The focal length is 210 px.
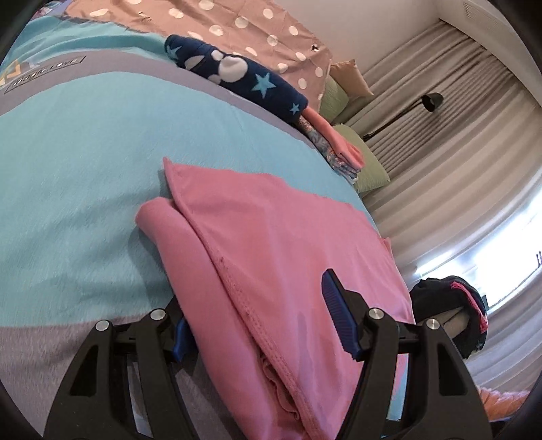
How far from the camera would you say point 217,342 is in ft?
0.233

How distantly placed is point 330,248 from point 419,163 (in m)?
1.384

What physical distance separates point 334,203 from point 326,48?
4.256ft

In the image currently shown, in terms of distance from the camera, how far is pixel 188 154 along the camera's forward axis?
148 millimetres

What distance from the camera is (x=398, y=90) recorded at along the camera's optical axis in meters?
1.136

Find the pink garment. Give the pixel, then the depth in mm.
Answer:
(271, 237), 146 mm

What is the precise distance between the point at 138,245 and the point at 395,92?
1784 mm

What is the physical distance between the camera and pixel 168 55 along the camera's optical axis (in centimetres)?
26.9

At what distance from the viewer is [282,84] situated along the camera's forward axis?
38.7 centimetres

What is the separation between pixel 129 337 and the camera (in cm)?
5.7

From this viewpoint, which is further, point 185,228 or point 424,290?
point 424,290

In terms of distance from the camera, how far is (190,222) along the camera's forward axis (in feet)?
0.329

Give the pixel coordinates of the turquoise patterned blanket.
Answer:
(85,169)

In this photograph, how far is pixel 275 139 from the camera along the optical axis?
0.291 metres

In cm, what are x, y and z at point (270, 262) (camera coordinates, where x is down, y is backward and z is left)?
(2.6, -12.6, -0.1)

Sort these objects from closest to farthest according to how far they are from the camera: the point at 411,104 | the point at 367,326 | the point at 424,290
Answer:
the point at 367,326
the point at 424,290
the point at 411,104

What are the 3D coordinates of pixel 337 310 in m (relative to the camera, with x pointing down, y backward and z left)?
(0.042, -0.088, -0.032)

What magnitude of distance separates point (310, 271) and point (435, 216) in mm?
1386

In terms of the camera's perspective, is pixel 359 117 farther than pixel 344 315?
Yes
